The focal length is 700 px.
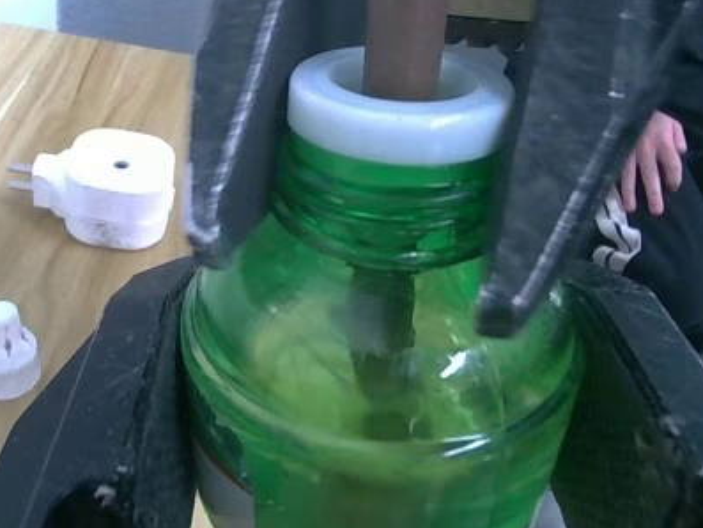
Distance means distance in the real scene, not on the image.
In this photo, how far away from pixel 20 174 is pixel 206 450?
363 millimetres

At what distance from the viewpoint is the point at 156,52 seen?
537 millimetres

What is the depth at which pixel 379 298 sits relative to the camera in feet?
0.21

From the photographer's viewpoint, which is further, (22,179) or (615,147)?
(22,179)

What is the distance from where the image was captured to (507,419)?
0.07 m

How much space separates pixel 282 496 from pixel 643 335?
38mm

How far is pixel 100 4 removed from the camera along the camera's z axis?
701mm

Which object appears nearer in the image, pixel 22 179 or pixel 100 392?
pixel 100 392

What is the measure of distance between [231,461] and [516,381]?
29mm

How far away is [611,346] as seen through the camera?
7.1 cm

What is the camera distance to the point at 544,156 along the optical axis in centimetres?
6.1

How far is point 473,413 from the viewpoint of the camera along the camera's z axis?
0.219 feet

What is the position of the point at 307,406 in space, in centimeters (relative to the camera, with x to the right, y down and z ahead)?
(-0.4, 1.3, 6.5)

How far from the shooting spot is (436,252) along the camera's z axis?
2.51 inches

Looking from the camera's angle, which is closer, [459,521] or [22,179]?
[459,521]

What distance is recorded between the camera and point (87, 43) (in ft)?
1.70

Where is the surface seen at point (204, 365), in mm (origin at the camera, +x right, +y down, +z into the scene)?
(-15, 10, 69)

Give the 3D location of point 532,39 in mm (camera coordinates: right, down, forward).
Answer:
(17, -21, 67)

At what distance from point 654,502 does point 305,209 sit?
0.04 meters
